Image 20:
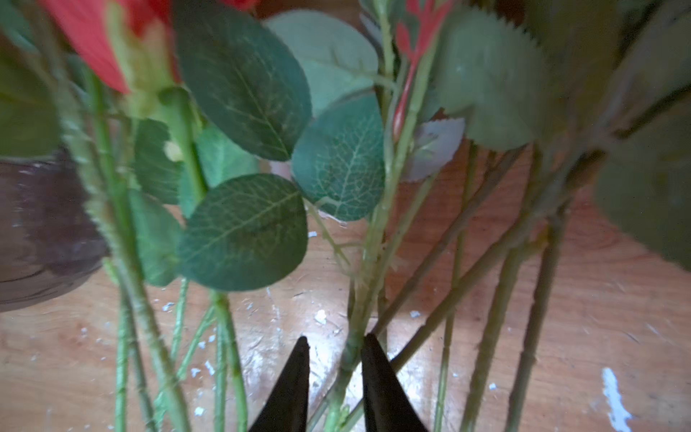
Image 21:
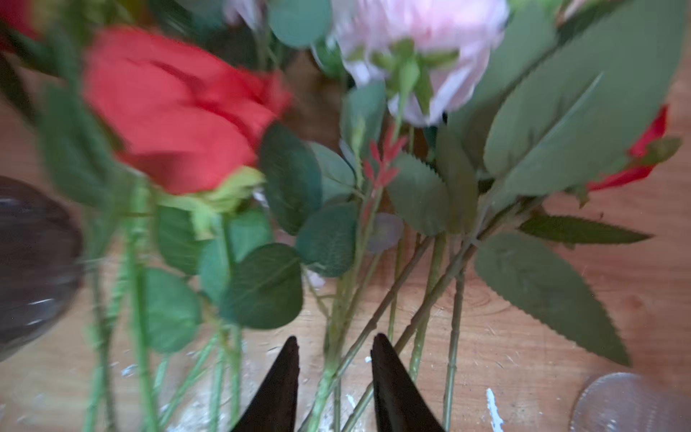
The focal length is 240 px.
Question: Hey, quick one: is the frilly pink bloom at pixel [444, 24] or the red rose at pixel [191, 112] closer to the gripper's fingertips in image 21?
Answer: red rose

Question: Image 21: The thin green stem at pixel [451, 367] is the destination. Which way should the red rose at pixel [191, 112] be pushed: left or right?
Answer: right

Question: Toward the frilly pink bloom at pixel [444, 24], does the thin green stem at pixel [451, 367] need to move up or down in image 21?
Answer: up

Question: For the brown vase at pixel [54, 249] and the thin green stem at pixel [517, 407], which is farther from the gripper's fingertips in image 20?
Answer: brown vase

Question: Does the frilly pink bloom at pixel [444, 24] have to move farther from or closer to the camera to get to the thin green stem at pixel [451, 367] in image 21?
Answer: farther

